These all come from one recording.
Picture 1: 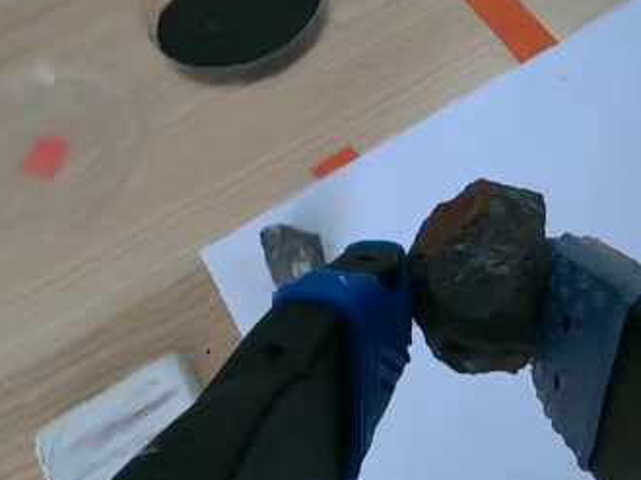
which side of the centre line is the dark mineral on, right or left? right
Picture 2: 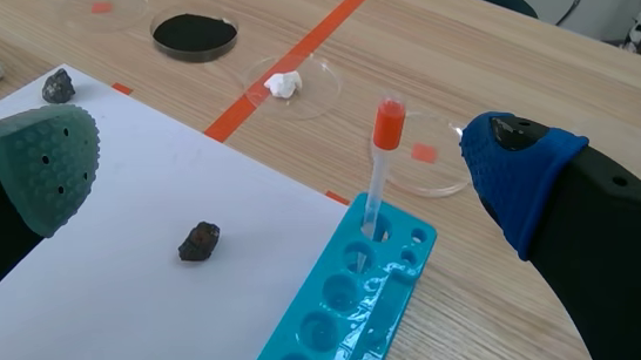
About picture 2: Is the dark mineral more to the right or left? left
